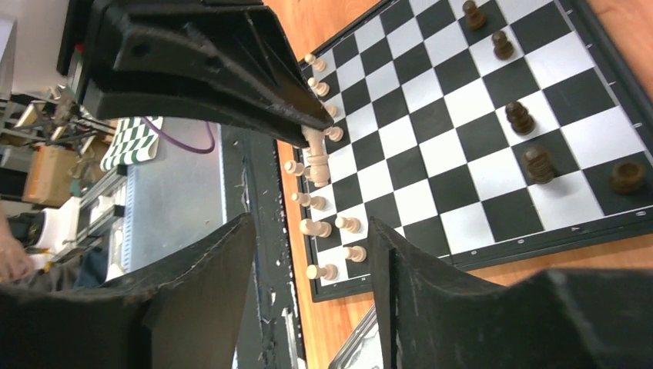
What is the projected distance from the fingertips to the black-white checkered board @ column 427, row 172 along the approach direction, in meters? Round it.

0.12 meters

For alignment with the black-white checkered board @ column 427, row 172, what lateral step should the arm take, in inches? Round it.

right 4 inches

